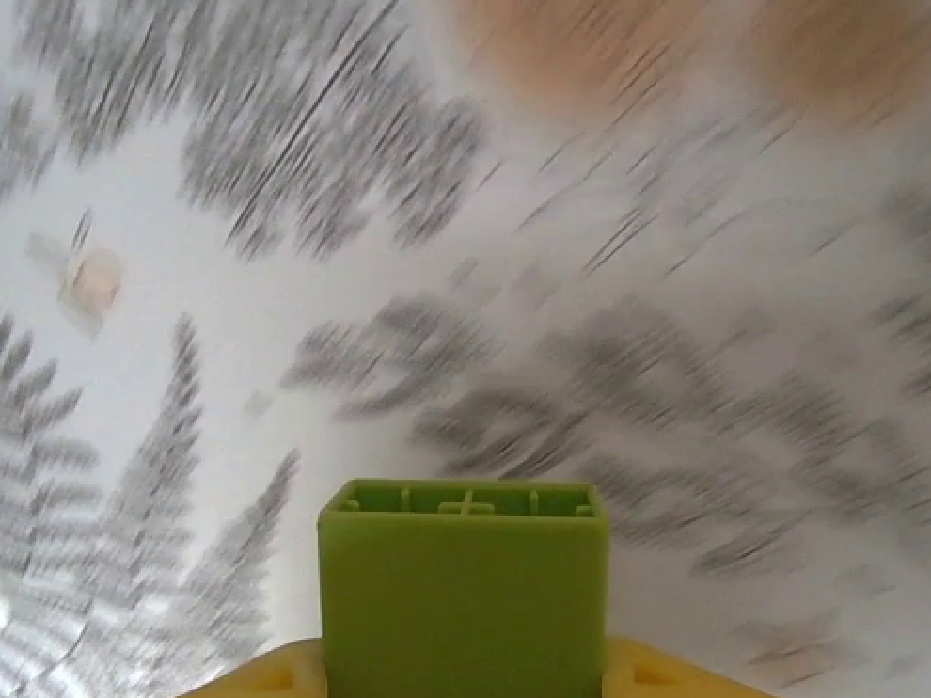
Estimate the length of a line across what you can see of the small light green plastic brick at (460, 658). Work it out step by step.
Actual size: about 3.0 cm
Edges: (324, 657), (602, 661)
Apparent size = sqrt((602 - 324)^2 + (661 - 657)^2) = 278 px
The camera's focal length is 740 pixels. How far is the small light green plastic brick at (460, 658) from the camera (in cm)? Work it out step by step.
Depth = focal length * actual size / apparent size = 740 * 3.0 / 278 = 8.0 cm
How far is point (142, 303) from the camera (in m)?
0.121
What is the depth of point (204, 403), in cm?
12.0
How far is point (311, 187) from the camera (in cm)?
12.0
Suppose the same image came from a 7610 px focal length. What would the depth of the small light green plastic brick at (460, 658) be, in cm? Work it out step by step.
Depth = focal length * actual size / apparent size = 7610 * 3.0 / 278 = 82.1 cm
